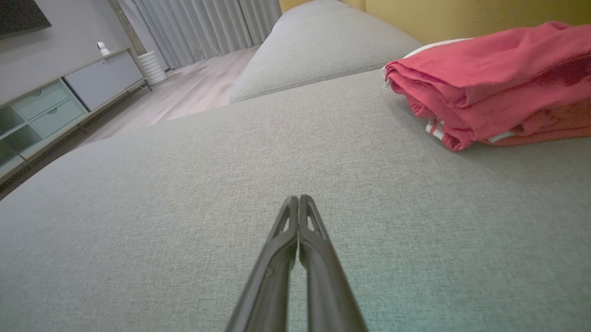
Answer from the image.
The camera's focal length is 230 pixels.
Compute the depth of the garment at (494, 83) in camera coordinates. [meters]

around 0.15 m

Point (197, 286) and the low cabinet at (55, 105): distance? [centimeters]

around 249 cm

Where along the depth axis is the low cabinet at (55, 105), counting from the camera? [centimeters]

around 170 cm

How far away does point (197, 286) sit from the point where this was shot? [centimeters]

around 17 cm

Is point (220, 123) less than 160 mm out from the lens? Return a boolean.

false

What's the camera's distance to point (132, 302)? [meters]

around 0.17 m

